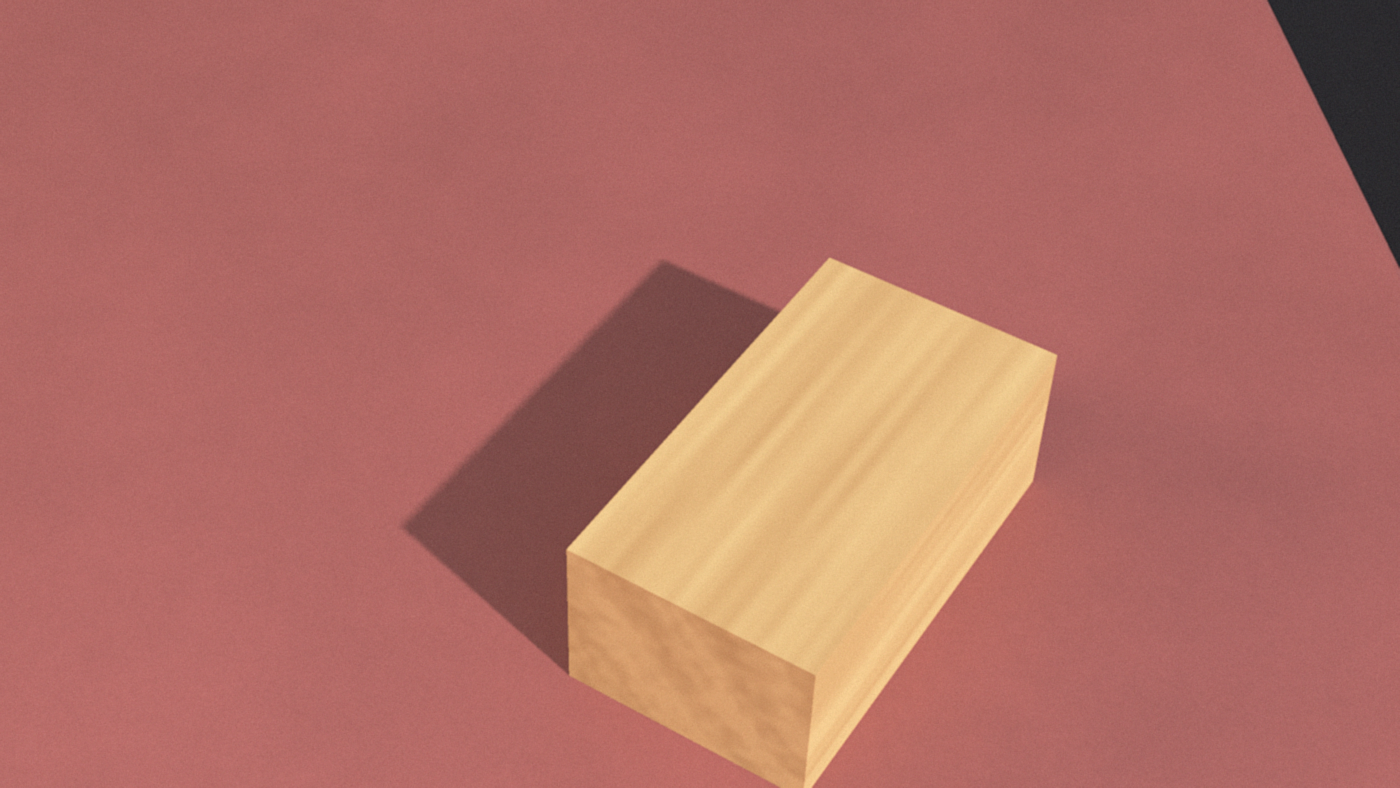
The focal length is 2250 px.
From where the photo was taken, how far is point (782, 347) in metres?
0.305

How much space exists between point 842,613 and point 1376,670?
7.9 centimetres

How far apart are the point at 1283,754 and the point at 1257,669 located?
0.045 feet

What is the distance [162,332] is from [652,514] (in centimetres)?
9.7

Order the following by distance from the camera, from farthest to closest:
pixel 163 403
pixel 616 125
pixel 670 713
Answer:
pixel 616 125, pixel 163 403, pixel 670 713

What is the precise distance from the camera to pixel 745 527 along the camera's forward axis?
28.1 cm

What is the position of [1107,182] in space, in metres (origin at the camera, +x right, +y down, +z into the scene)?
(0.067, -0.035, 0.371)

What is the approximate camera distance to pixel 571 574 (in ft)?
0.921

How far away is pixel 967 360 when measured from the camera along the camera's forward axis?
0.304 metres

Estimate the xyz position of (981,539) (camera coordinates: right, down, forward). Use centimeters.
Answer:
(3.9, 2.0, 31.0)

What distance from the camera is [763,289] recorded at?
0.350 meters

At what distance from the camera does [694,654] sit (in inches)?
10.89

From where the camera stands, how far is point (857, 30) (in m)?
0.399

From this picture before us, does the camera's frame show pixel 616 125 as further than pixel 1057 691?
Yes

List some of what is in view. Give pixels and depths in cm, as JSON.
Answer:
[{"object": "block", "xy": [806, 522], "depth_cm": 28.2}]

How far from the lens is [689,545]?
27.9cm

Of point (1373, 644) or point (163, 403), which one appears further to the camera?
point (163, 403)
